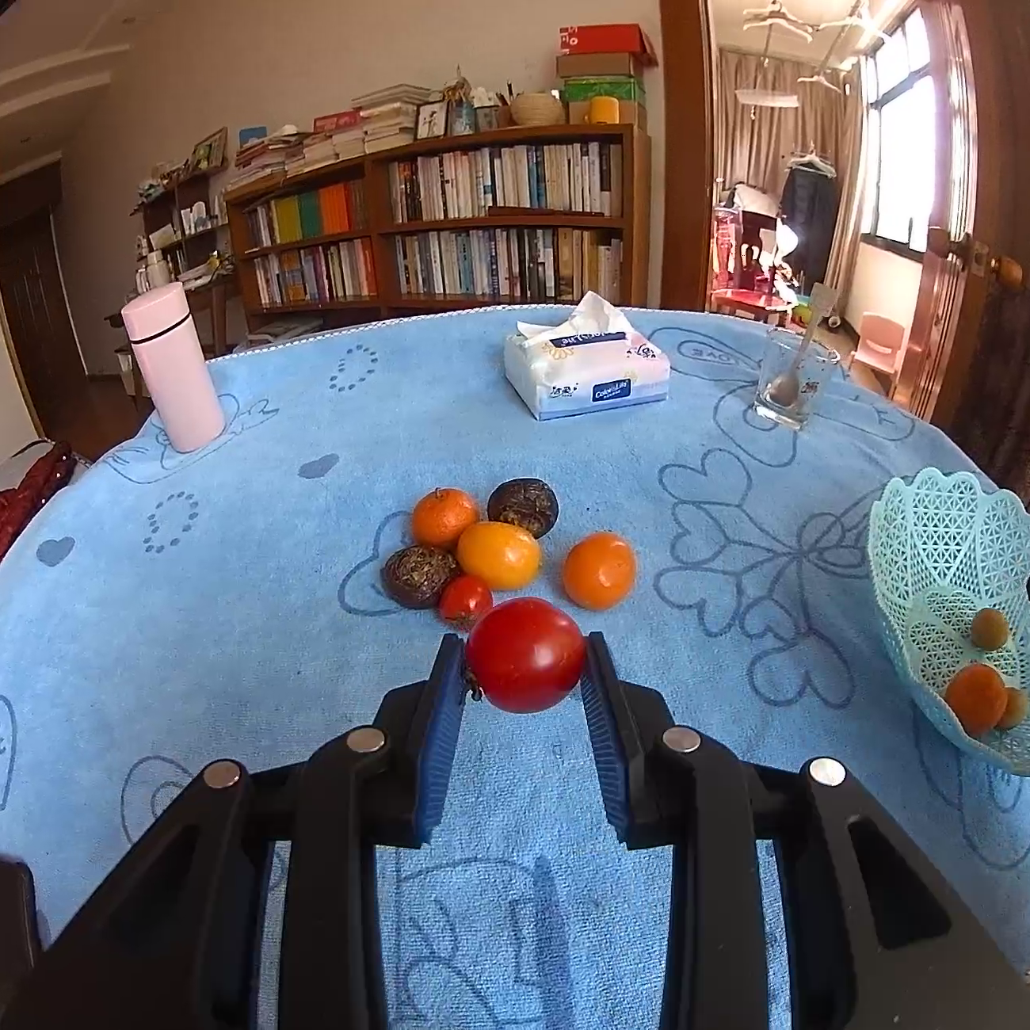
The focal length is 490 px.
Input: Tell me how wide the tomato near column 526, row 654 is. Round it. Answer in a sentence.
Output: A grasp on the tomato near column 526, row 654 requires a jaw opening of about 3 cm.
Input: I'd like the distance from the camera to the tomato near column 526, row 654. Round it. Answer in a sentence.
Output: From the lens, the tomato near column 526, row 654 is about 11 cm away.
